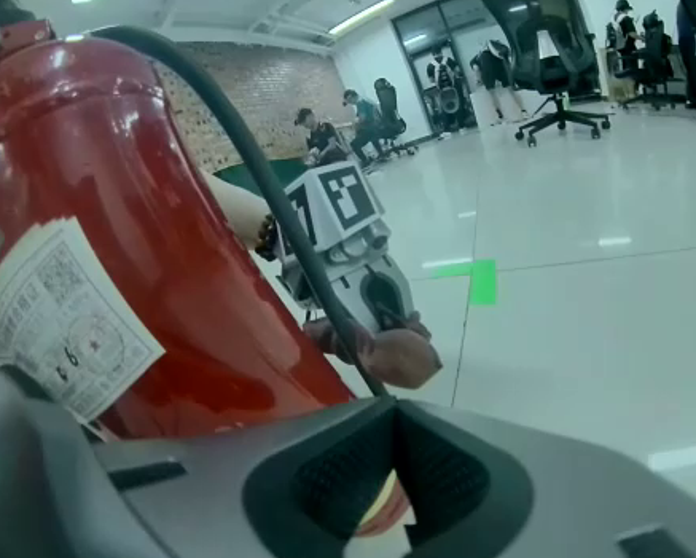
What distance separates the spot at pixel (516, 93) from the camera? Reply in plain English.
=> Maybe 2.294 meters.
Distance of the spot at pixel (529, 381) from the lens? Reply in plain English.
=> It's about 0.225 meters away.
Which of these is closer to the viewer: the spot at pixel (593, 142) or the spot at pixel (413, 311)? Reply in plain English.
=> The nearer one is the spot at pixel (413, 311).
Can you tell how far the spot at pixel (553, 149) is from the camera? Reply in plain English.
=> I'd estimate 0.881 meters.
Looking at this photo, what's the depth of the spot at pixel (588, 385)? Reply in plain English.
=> Depth: 0.176 meters.
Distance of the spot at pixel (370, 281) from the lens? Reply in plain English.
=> Maybe 0.244 meters.
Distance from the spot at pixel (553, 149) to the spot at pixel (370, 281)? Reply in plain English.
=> Best guess: 1.407 meters.
